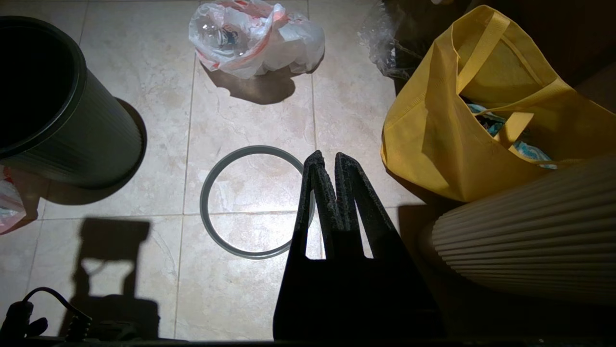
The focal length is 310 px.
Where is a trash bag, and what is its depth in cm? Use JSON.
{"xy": [251, 37], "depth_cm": 59.0}
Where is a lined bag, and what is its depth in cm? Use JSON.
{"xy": [484, 64], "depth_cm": 49.3}
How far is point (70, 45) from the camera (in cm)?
49.7
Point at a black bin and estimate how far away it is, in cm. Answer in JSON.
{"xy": [71, 140], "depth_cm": 50.6}
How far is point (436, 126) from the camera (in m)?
0.575
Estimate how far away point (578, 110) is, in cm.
43.2
